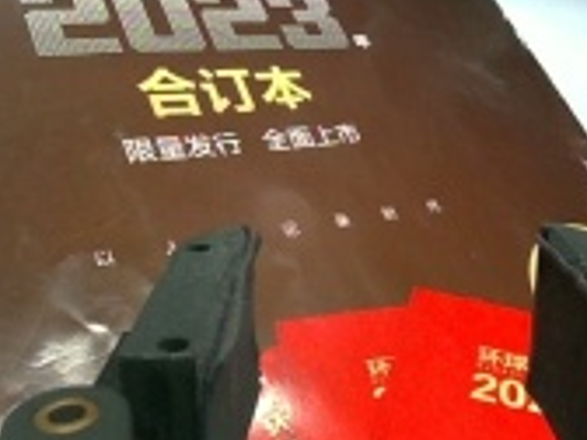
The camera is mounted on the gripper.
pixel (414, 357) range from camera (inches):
6
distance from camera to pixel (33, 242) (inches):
5
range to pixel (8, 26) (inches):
6
